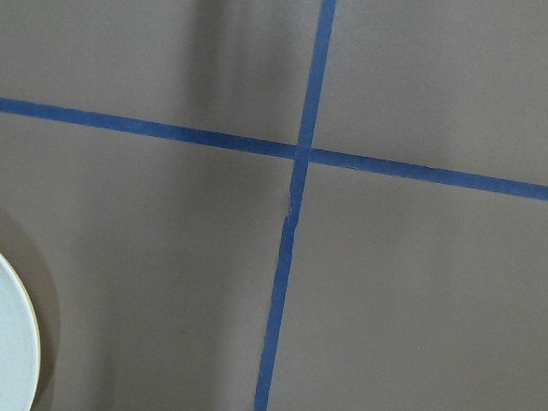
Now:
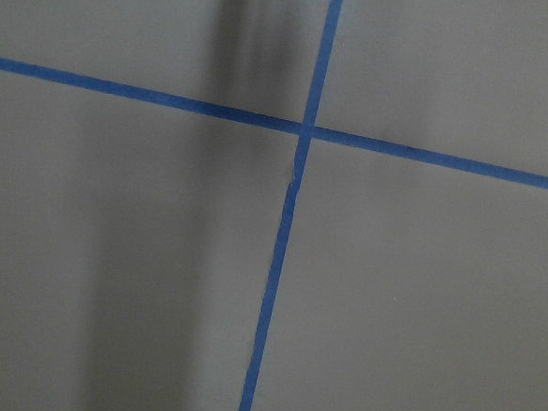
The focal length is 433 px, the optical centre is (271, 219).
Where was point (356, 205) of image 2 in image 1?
[365, 237]
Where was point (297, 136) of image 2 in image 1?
[292, 160]
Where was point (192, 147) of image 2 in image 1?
[170, 180]
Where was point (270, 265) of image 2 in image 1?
[267, 312]
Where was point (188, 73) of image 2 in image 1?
[162, 95]
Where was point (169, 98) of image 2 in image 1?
[141, 125]
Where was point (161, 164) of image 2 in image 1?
[136, 201]
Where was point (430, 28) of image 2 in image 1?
[443, 26]
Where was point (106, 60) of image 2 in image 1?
[68, 85]
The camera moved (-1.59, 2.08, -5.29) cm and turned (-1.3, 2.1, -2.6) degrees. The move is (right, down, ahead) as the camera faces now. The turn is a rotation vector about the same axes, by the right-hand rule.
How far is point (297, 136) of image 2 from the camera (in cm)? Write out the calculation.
Match in image 1: (292, 160)
Lens distortion: small
Corrected for the turn = (292, 160) rotated by (1.3, -2.1, 2.6) degrees = (279, 151)
Shift in x = 279 − 297 = -18 px
Pixels from centre = 279 − 271 = 8 px
Depth = (focal length × move right − pixels from centre × move ahead) / shift = (433 × (-1.59) − 8 × (-5.29)) / (-18) = (-688.47 − (-42.32)) / (-18) = -646.15 / (-18) = 35.9 cm
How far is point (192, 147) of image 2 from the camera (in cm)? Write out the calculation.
Match in image 1: (170, 180)
Lens distortion: small
Corrected for the turn = (170, 180) rotated by (1.3, -2.1, 2.6) degrees = (155, 165)
Shift in x = 155 − 192 = -37 px
Pixels from centre = 155 − 271 = -116 px
Depth = (focal length × move right − pixels from centre × move ahead) / shift = (433 × (-1.59) − (-116) × (-5.29)) / (-37) = (-688.47 − 613.64) / (-37) = -1302.11 / (-37) = 35.2 cm
